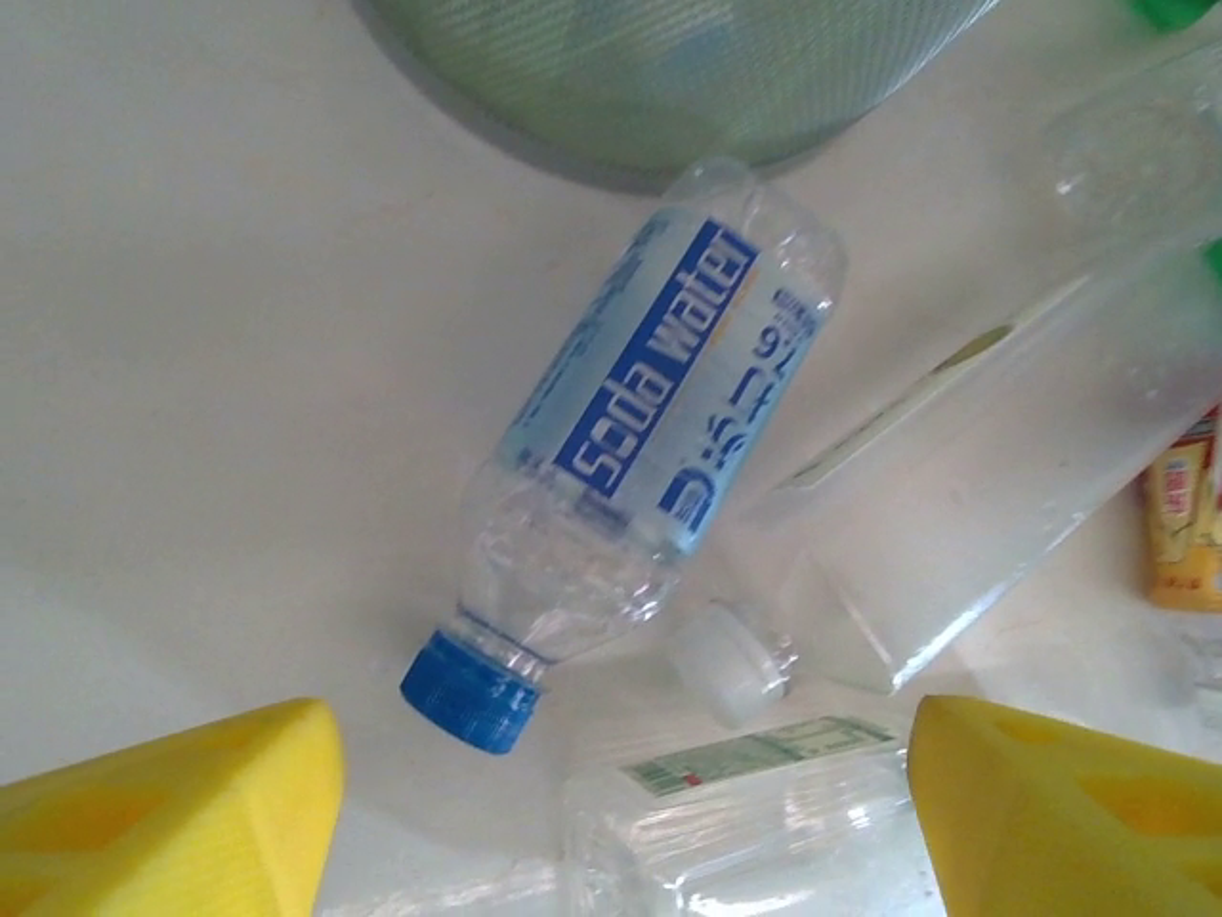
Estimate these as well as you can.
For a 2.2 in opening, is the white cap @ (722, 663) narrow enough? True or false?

true

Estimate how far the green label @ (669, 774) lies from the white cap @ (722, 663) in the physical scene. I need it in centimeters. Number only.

3.1

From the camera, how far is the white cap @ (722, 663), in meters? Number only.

0.197

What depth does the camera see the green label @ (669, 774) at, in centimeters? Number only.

19.0

